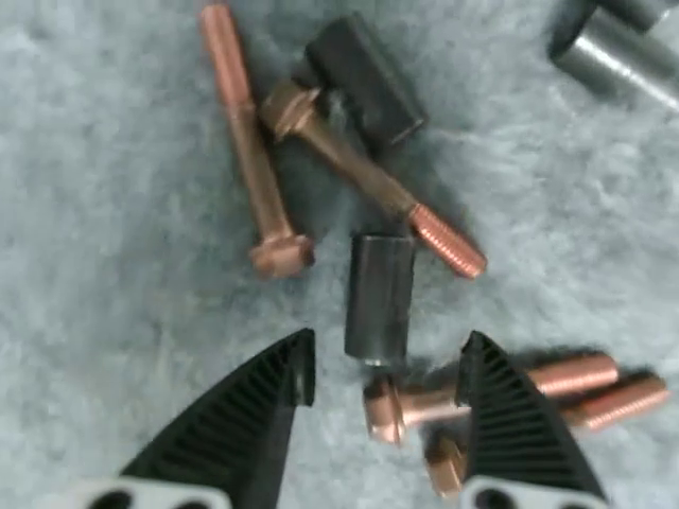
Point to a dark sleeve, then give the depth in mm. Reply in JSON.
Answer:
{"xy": [380, 297], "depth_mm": 126}

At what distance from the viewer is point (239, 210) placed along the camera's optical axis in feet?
0.445

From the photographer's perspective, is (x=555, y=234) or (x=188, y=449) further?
(x=555, y=234)

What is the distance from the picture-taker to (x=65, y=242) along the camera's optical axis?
13.5 cm

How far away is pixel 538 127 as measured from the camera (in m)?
0.135

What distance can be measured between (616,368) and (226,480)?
11.3 centimetres

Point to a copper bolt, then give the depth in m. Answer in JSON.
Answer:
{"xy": [433, 405], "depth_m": 0.135}

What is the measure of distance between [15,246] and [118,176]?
3.6 cm

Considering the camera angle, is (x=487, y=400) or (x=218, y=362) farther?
(x=218, y=362)

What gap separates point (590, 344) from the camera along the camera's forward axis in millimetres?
141

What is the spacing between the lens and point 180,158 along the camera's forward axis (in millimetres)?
134

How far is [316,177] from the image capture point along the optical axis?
0.135 m

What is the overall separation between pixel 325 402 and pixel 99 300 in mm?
71

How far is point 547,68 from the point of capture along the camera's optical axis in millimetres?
133

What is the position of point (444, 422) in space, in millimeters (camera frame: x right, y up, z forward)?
(27, -49, 142)

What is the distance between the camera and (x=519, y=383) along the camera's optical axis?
104 millimetres

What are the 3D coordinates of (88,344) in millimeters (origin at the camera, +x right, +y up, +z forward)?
(-75, -26, 138)

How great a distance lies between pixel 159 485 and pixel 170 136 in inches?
3.67
